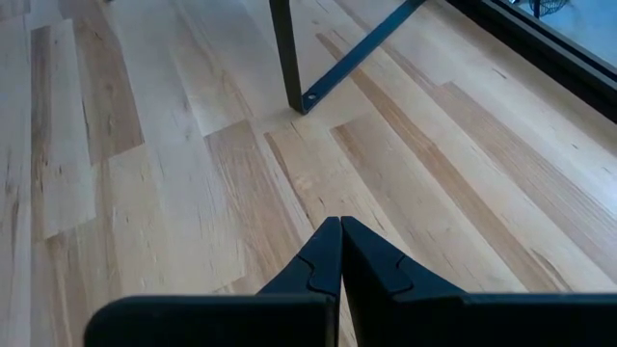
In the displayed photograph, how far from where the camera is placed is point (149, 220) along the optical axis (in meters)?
0.216

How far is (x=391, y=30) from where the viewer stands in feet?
0.992

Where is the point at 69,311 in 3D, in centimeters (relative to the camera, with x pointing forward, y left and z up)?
(18.8, 14.9, -8.4)

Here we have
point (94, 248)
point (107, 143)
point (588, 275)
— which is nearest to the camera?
point (588, 275)

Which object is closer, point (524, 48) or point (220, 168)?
point (220, 168)

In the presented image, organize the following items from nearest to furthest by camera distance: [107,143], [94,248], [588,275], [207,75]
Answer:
[588,275]
[94,248]
[107,143]
[207,75]

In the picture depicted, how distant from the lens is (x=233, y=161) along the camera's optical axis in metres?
0.237

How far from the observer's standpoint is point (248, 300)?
0.114ft

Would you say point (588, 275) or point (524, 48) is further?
point (524, 48)

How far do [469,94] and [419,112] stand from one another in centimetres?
4.5

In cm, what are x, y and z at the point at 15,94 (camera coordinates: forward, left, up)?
(29.5, 28.4, 7.5)

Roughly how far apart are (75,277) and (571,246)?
30.9 cm

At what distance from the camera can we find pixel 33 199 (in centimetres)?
23.2

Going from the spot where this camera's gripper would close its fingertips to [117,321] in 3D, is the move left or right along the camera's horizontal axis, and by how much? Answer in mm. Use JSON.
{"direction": "left", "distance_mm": 33}

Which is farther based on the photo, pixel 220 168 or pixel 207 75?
pixel 207 75

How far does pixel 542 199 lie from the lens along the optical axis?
7.98 inches

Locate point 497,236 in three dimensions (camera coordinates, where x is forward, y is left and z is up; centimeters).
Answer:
(19.2, -11.3, -3.9)

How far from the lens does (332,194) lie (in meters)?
0.217

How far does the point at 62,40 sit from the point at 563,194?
48.4 cm

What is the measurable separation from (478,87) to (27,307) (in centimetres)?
35.4

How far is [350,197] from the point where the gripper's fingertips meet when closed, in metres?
0.106

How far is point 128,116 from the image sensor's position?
27.0cm

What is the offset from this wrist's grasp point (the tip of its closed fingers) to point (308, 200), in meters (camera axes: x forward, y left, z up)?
(0.106, 0.015, 0.001)

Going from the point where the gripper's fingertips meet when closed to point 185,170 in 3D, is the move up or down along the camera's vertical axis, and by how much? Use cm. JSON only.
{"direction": "up", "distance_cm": 2.2}

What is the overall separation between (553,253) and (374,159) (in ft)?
0.403

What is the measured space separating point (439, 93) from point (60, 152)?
31.5cm

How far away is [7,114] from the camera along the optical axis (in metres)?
0.282
